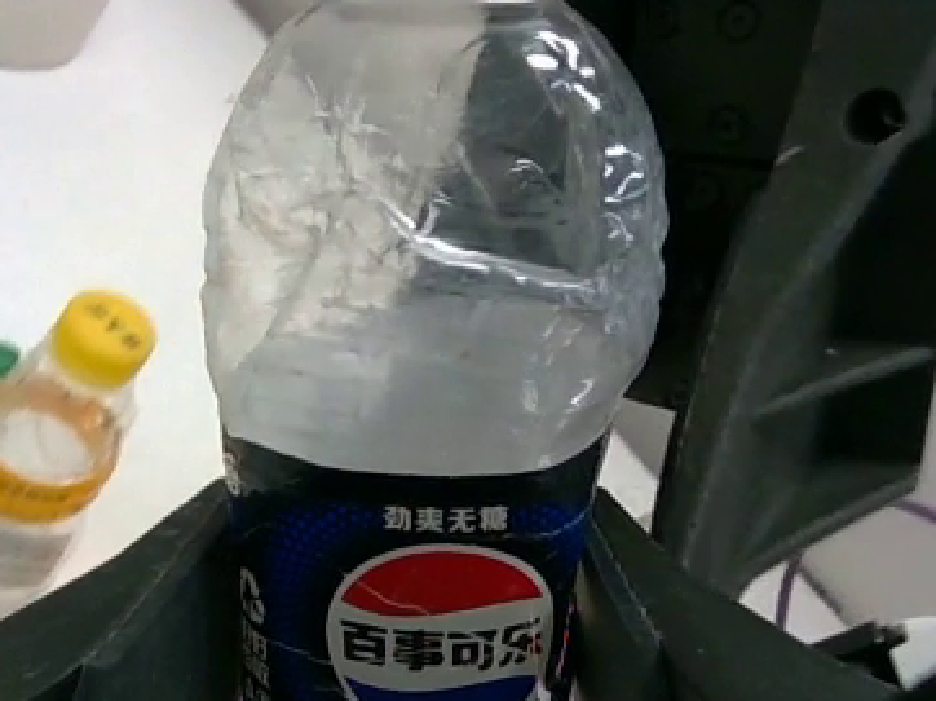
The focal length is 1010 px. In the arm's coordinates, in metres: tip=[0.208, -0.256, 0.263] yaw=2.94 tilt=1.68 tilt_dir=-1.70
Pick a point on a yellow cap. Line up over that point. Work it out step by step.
Yellow cap: pixel (104, 334)
Going straight down, the gripper lands at: (406, 508)
Gap right in the picture ≈ -0.034 m
Gap up in the picture ≈ 0.155 m
Picture right, in the arm's axes = (cos(yaw), sin(yaw)) = (cos(2.94), sin(2.94)) = (-0.980, 0.200)
Picture up, in the arm's axes = (-sin(yaw), cos(yaw)) = (-0.200, -0.980)
Move = gap right × picture right + gap up × picture up = -0.034 × (-0.980, 0.200) + 0.155 × (-0.200, -0.980) = (0.002, -0.159) m
Goal = tip + move = (0.208, -0.256) + (0.002, -0.159) = (0.210, -0.415) m
Length of the move = √(0.002² + (-0.159)²) = 0.159 m
Already lined up (within 0.02 m)? 0.159 ≥ 0.02, so no
